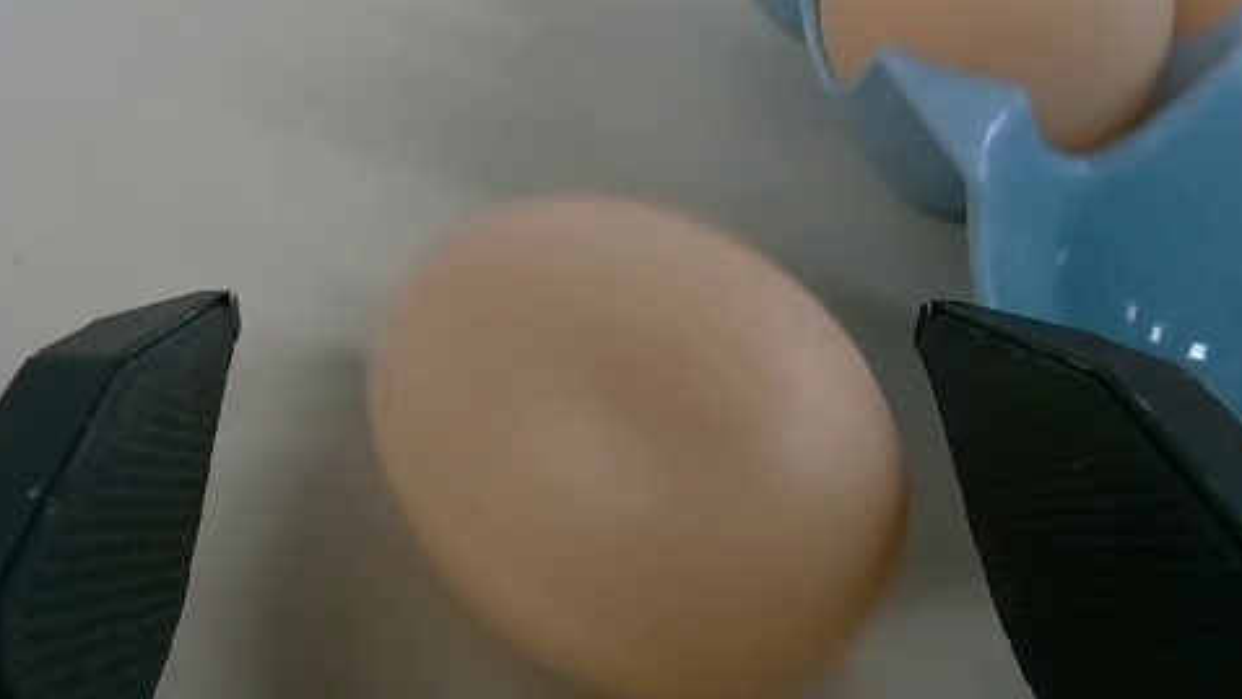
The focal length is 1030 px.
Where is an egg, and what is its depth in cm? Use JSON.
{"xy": [635, 440], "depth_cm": 8.2}
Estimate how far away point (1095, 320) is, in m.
0.12
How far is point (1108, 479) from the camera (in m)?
0.07
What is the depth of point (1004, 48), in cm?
12.2
